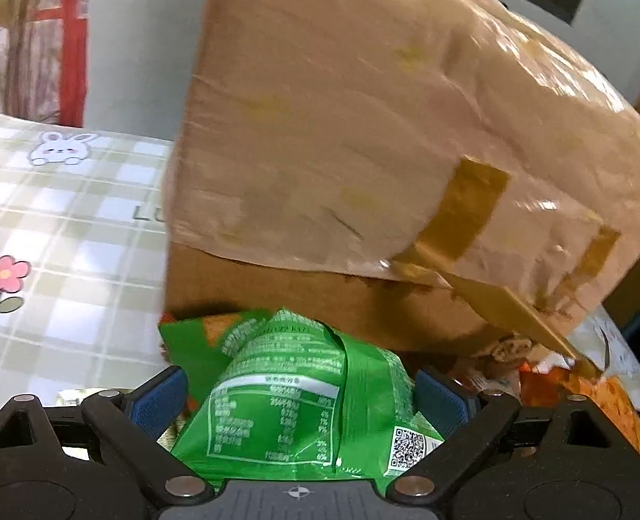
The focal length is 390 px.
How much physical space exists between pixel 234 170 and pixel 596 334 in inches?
19.30

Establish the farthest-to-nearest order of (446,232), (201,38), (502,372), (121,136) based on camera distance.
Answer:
1. (121,136)
2. (502,372)
3. (446,232)
4. (201,38)

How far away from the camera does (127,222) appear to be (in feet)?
0.942

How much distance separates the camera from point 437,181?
0.149 metres

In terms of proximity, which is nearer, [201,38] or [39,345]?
[201,38]

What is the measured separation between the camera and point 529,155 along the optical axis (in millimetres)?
143

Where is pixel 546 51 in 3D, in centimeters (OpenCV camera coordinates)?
(8.7, -8.1, 11.5)

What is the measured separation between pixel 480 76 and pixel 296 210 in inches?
3.45

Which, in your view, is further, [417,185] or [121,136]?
[121,136]

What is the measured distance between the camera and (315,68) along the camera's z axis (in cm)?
11.6

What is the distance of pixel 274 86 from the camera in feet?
0.391

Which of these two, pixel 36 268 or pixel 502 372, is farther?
pixel 502 372

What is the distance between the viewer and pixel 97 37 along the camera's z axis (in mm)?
765

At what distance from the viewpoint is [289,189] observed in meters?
0.146

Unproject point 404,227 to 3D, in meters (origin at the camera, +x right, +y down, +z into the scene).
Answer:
(0.036, -0.014, 0.163)

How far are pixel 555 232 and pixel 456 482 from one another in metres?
0.160

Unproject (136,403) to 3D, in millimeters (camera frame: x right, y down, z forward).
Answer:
(-49, 38, 90)

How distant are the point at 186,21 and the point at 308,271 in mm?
1136

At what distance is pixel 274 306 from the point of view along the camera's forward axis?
192 millimetres

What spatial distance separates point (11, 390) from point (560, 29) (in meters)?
1.547

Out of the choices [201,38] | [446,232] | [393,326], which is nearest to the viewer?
[201,38]

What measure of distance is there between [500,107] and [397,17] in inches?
2.05

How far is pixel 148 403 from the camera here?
0.095 meters
